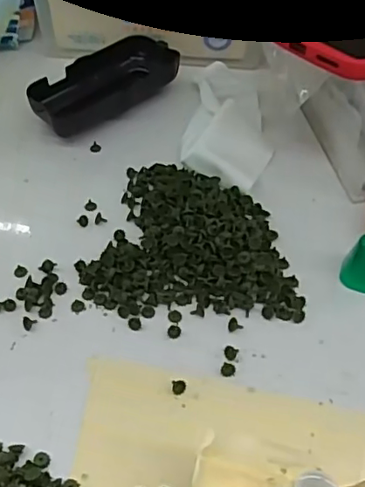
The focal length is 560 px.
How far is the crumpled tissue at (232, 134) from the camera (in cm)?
37.6
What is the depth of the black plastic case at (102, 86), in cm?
40.5
